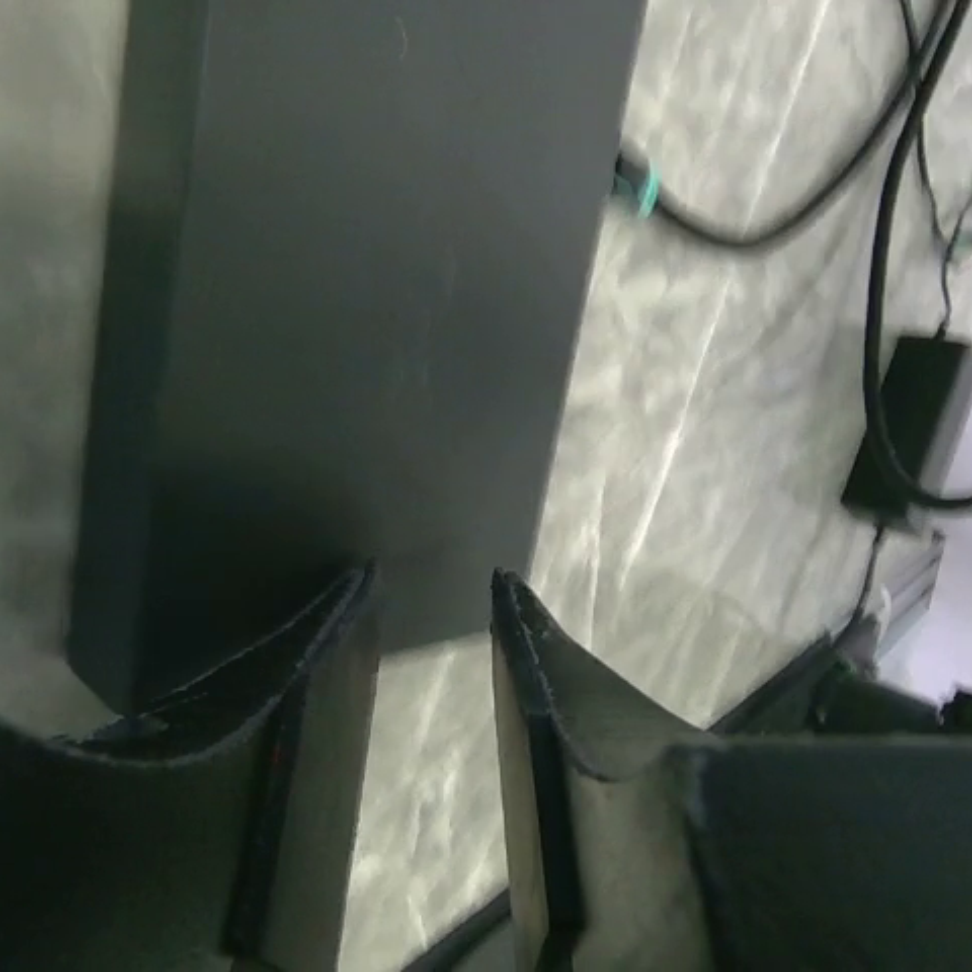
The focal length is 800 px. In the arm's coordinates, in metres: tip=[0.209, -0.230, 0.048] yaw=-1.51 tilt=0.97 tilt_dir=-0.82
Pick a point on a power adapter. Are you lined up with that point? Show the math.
Power adapter: at (934, 375)
Going straight down, the gripper lands at: (388, 566)
Gap right in the picture ≈ 0.391 m
Gap up in the picture ≈ -0.011 m (measured parallel to the ground, though from here the point appears above the landing spot)
Picture right, in the arm's axes = (cos(yaw), sin(yaw)) = (cos(-1.51), sin(-1.51)) = (0.061, -0.998)
Picture up, in the arm's axes = (-sin(yaw), cos(yaw)) = (0.998, 0.061)
Move = gap right × picture right + gap up × picture up = 0.391 × (0.061, -0.998) + (-0.011) × (0.998, 0.061) = (0.013, -0.391) m
Goal = tip + move = (0.209, -0.230) + (0.013, -0.391) = (0.222, -0.621) m
Distance to move = √(0.013² + (-0.391)²) = 0.391 m
Lined up (within 0.02 m)? 0.391 ≥ 0.02, so no
